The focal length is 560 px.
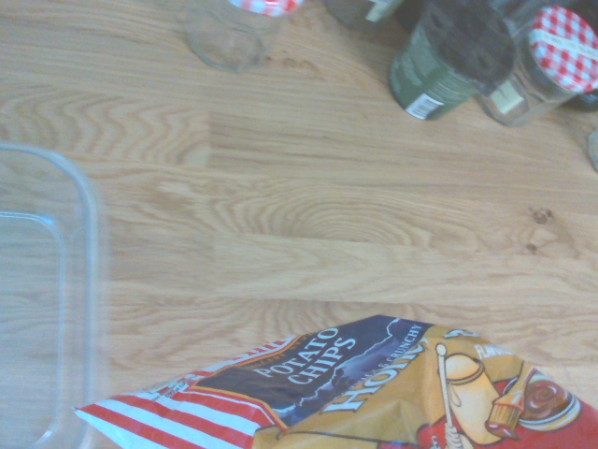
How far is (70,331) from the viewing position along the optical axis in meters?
0.367

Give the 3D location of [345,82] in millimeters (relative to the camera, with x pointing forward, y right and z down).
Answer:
(519, 41, -125)

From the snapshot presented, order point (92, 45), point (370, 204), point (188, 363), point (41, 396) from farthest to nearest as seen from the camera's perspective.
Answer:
point (370, 204)
point (92, 45)
point (188, 363)
point (41, 396)

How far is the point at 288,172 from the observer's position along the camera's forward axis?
0.467 m

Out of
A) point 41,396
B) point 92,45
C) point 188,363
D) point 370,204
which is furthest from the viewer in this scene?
point 370,204

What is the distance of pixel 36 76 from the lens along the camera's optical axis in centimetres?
41.0

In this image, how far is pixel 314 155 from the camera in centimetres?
48.2

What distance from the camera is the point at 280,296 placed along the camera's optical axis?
43.1 cm

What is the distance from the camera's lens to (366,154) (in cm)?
50.3

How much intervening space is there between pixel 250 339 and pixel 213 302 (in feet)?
0.125

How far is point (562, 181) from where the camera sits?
0.590 meters

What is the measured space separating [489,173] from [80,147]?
371 millimetres

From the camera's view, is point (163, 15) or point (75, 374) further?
point (163, 15)

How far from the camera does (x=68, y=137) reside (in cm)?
40.5

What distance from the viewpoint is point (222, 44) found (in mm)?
441

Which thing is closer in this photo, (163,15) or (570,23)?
(163,15)

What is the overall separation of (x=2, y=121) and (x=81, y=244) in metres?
0.101

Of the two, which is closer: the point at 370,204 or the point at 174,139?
the point at 174,139

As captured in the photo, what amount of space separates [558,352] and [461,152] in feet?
0.670

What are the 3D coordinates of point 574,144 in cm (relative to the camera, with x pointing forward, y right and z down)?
(61.5, 29.4, -8.0)

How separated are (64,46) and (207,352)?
0.817 ft

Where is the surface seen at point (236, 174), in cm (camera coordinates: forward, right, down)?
(44.8, -5.0, -3.5)

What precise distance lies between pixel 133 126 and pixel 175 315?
5.71 inches
